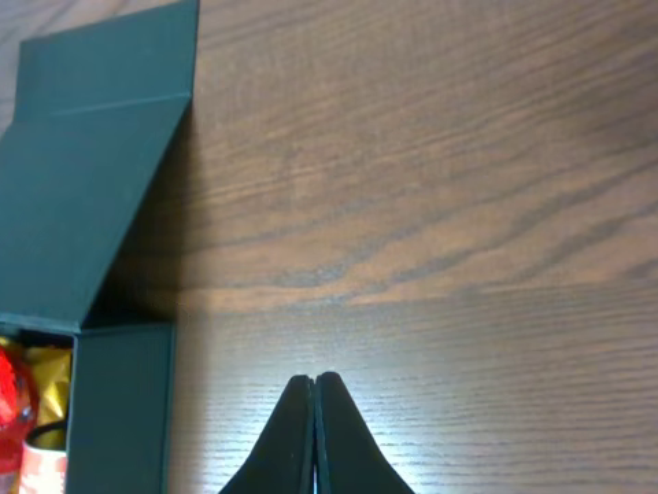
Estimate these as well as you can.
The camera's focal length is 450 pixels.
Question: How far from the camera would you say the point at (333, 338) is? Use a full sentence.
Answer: The point at (333, 338) sits 10.6 inches from the camera.

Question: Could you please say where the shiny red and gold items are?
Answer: Inside the dark green box

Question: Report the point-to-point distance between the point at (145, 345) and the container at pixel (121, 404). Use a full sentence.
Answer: As the crow flies, the point at (145, 345) to the container at pixel (121, 404) is 1.5 inches.

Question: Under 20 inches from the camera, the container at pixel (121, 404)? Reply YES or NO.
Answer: YES

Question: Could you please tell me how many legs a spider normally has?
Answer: A spider normally has eight legs.

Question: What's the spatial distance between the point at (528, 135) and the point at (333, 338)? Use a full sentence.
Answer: Measured in 3D, the distance from the point at (528, 135) to the point at (333, 338) is 6.2 inches.

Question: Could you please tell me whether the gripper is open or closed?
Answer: It looks closed

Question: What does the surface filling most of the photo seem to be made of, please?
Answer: It seems to be made of wood, or something with a wood-grain finish.

